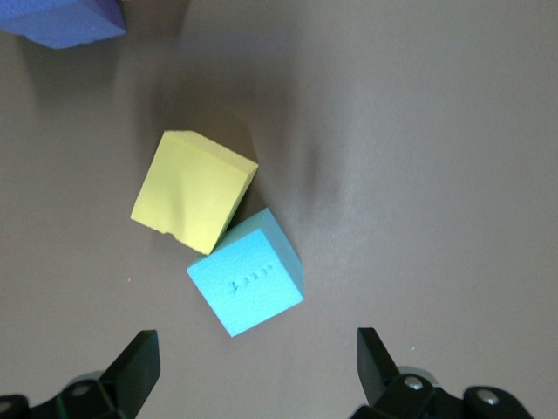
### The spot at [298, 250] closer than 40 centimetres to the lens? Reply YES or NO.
YES

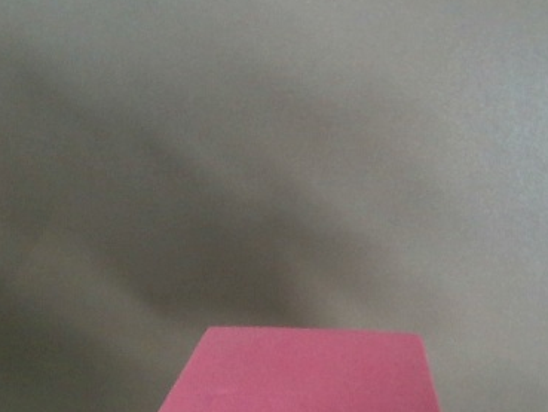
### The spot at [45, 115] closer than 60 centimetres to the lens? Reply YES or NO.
YES

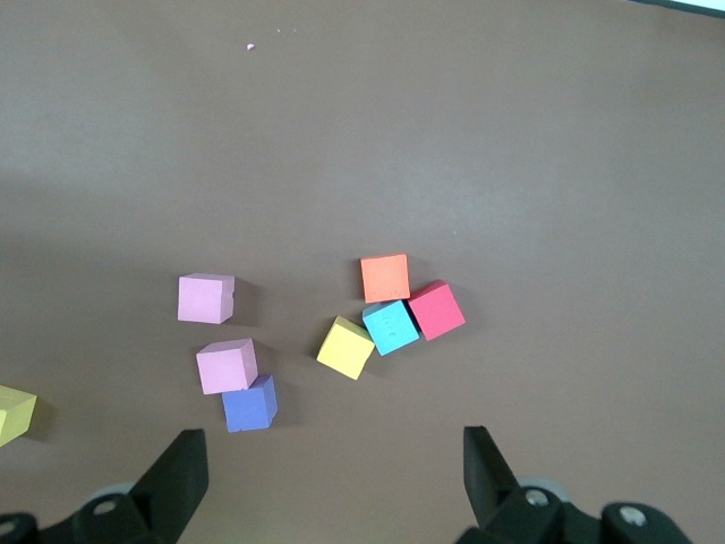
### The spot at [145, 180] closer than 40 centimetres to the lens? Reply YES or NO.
NO

